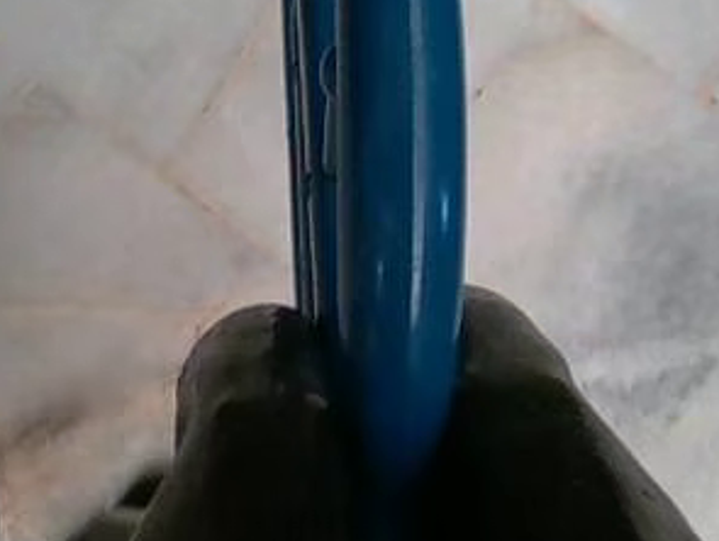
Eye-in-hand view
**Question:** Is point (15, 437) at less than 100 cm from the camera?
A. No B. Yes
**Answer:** B

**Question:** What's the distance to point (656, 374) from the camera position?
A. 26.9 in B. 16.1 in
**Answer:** A

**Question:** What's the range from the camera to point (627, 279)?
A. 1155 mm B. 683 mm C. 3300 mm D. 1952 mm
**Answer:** B

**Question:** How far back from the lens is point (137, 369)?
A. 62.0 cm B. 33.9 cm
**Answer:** A

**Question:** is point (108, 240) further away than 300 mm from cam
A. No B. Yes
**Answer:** B

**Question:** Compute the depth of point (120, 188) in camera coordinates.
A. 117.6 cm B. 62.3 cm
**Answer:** B

